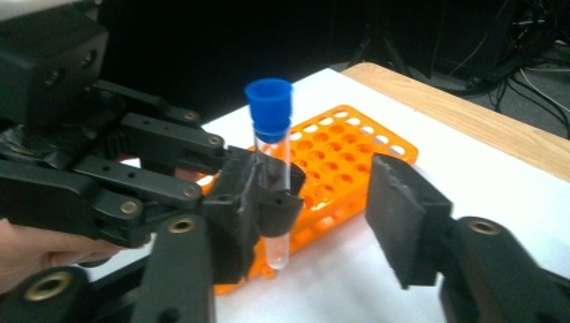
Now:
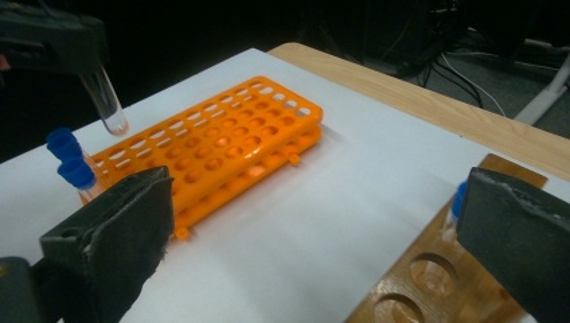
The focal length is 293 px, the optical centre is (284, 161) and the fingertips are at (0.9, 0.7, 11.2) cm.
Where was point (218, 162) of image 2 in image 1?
[308, 200]
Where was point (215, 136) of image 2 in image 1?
[303, 171]
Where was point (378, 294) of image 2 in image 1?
out of view
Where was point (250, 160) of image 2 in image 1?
[342, 201]
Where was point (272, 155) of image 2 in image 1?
[363, 196]
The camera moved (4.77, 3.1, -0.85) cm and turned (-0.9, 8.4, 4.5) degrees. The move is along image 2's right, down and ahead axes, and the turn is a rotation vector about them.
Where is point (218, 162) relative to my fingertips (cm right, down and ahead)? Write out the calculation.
Match in image 1: (308, 200)
Lens distortion: small
Corrected for the turn = (308, 200) rotated by (0.9, -8.4, -4.5) degrees = (268, 195)
Parallax in x = 268 - 218 = 50 px
Pixels from centre = 268 - 284 = -16 px
Depth = (focal length * move right - pixels from centre * move ahead) / parallax = (293 * 4.77 - (-16) * (-0.85)) / 50 = (1397.61 - 13.6) / 50 = 1384.01 / 50 = 27.7 cm
Right of the camera = (x - centre x) * depth / focal length = (218 - 284) * 27.7 / 293 = -6.2 cm
Down from the camera = (y - centre y) * depth / focal length = (162 - 161) * 27.7 / 293 = 0.1 cm
Offset = (right, down, depth) - fingertips = (-6.2, 0.1, 27.7) - (0.9, 0.7, 11.2) = (-7.1, -0.6, 16.5) cm
Is that point where the fingertips would close? no
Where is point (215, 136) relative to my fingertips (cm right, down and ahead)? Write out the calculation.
Match in image 1: (303, 171)
Lens distortion: small
Corrected for the turn = (303, 171) rotated by (0.9, -8.4, -4.5) degrees = (261, 167)
Parallax in x = 261 - 215 = 46 px
Pixels from centre = 261 - 284 = -23 px
Depth = (focal length * move right - pixels from centre * move ahead) / parallax = (293 * 4.77 - (-23) * (-0.85)) / 46 = (1397.61 - 19.55) / 46 = 1378.06 / 46 = 30.0 cm
Right of the camera = (x - centre x) * depth / focal length = (215 - 284) * 30.0 / 293 = -7.1 cm
Down from the camera = (y - centre y) * depth / focal length = (136 - 161) * 30.0 / 293 = -2.6 cm
Offset = (right, down, depth) - fingertips = (-7.1, -2.6, 30.0) - (0.9, 0.7, 11.2) = (-8.0, -3.3, 18.8) cm
Is that point where the fingertips would close? no
